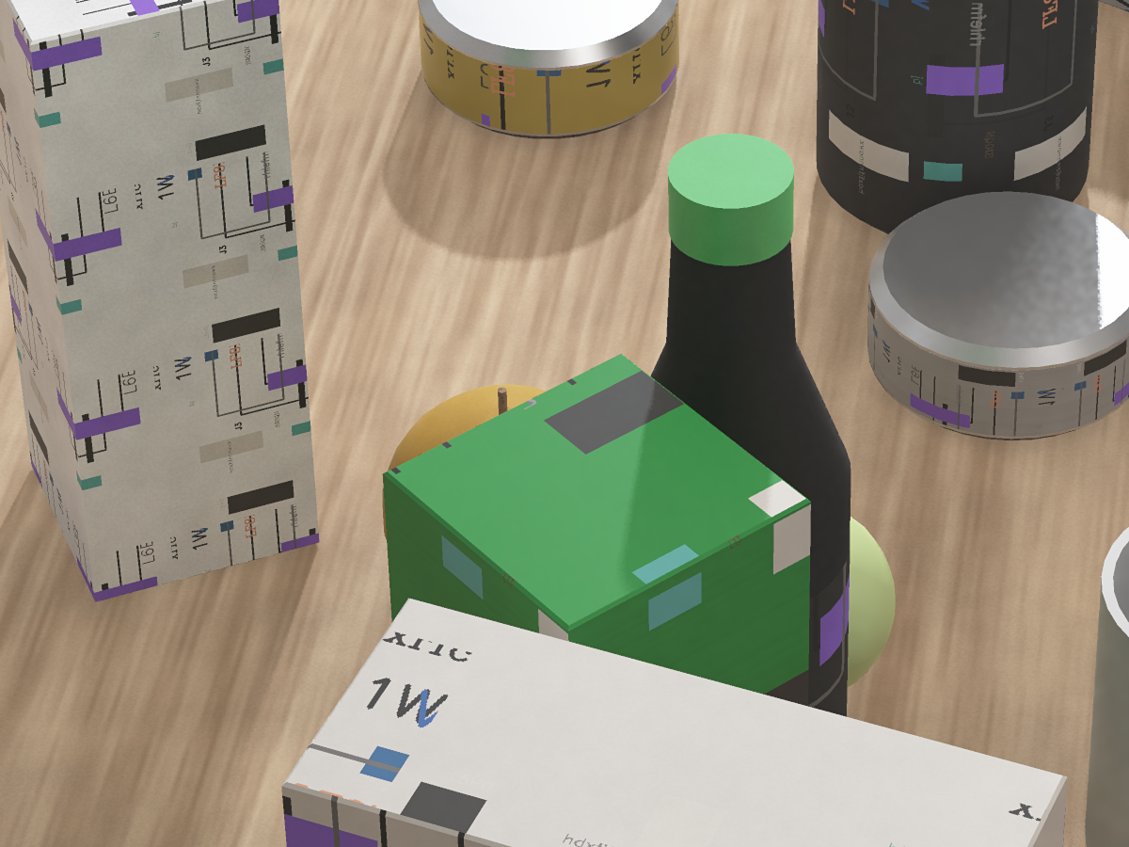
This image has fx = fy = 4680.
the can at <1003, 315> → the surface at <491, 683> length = 1.4 ft
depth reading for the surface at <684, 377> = 3.7 ft
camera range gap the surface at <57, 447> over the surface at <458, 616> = 1.0 ft
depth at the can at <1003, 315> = 4.5 ft
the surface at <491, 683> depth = 3.3 ft
